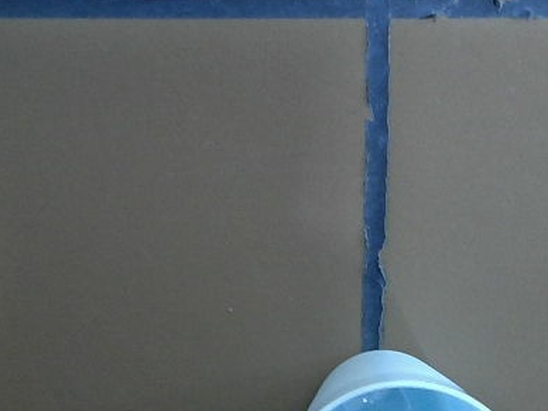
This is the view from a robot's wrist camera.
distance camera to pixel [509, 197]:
26.3 cm
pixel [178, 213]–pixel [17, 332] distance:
8.5 cm
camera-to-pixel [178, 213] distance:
27.6 cm
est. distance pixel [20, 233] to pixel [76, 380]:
6.6 cm
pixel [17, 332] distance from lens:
28.3 cm
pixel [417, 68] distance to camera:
26.5 cm
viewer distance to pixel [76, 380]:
28.1 cm
